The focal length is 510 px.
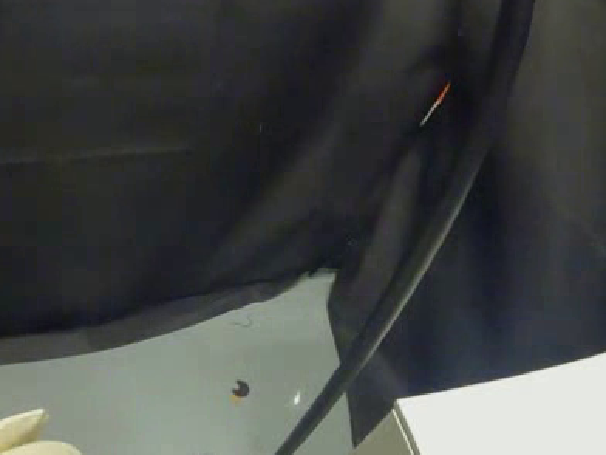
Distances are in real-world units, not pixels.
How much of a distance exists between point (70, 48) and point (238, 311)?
2.864 ft

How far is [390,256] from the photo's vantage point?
1.30 meters

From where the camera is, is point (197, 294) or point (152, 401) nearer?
point (152, 401)

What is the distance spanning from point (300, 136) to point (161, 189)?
1.149 ft

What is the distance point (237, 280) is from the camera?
1.33 metres

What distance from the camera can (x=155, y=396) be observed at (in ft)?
3.29

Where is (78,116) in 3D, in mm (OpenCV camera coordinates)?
(-394, -247, 832)

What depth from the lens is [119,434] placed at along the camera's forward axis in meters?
0.89

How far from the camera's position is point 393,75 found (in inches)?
43.66

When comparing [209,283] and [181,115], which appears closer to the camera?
[181,115]

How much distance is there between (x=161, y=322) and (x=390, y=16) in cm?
102.5

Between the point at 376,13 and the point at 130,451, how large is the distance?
119.0 cm

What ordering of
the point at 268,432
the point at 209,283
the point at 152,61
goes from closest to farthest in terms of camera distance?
1. the point at 152,61
2. the point at 268,432
3. the point at 209,283

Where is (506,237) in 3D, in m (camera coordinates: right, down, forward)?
(0.433, 0.000, 0.966)

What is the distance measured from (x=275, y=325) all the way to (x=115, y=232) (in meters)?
0.53

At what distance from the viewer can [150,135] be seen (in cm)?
93.5

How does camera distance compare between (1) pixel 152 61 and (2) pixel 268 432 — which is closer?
(1) pixel 152 61

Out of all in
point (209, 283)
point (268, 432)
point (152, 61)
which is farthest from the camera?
point (209, 283)

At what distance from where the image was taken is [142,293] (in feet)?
3.90

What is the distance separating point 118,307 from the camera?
117.2 cm

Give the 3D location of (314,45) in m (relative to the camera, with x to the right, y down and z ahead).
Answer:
(0.061, -0.433, 0.997)

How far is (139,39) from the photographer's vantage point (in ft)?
2.66

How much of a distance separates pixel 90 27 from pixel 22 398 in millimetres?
883
